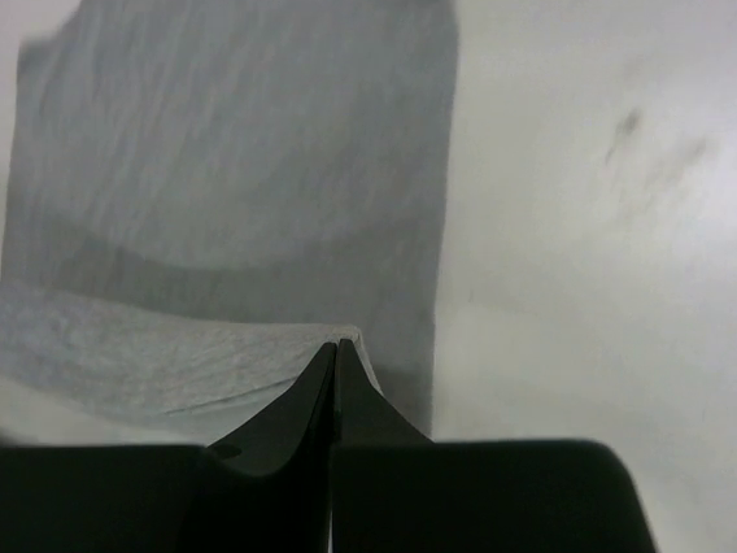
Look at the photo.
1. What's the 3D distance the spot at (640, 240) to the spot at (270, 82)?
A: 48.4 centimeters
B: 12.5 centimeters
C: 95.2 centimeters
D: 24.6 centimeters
D
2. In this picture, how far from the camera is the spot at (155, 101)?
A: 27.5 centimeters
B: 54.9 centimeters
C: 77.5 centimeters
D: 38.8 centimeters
D
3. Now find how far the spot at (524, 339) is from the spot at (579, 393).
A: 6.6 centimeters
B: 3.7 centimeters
B
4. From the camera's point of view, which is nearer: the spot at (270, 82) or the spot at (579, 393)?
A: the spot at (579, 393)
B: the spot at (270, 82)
A
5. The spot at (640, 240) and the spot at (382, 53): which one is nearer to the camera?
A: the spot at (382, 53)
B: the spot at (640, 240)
B
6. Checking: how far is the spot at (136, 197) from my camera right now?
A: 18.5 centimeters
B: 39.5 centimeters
B
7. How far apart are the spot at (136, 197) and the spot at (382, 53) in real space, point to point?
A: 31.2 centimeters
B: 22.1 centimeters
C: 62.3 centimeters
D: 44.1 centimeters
B
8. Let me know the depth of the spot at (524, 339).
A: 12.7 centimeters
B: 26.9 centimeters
B
